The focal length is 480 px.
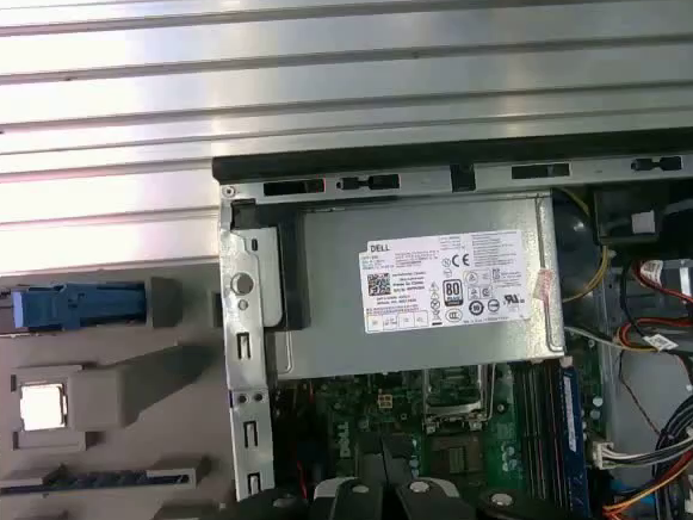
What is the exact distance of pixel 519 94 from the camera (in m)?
0.39

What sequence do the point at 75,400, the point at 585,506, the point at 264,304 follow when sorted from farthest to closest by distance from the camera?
the point at 585,506
the point at 75,400
the point at 264,304

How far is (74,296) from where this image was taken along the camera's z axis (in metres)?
0.25

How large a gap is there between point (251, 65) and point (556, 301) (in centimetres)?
30.3

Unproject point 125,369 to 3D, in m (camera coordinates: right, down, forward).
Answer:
(-0.111, 0.055, 0.236)

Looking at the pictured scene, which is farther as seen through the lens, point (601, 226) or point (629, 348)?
point (629, 348)

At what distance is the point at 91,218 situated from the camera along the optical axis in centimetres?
38.0

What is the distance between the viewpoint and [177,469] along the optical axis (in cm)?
33.7

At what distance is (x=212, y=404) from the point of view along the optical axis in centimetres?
36.3

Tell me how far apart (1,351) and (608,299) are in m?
0.47

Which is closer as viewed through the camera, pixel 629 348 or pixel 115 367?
pixel 115 367

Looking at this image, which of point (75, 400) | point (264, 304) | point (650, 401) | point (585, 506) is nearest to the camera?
point (264, 304)

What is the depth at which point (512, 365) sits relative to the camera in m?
0.35

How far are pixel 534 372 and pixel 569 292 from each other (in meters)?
0.07

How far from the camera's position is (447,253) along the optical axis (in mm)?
221

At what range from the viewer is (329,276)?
8.63 inches

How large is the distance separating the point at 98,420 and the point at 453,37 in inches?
14.72

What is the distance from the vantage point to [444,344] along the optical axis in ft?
0.72

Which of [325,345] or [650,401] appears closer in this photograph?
[325,345]

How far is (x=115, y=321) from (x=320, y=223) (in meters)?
0.17

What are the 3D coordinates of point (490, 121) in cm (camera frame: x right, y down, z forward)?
(11.8, -11.4, 38.9)

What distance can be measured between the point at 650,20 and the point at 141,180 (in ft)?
1.45

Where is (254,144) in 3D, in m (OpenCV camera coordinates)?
(-0.074, -0.093, 0.385)
